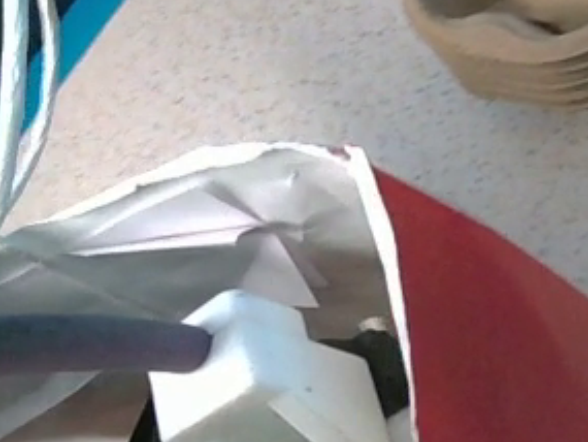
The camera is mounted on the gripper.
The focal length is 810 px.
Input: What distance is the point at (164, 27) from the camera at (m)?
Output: 0.616
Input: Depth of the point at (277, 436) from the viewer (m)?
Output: 0.114
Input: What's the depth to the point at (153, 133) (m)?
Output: 0.579
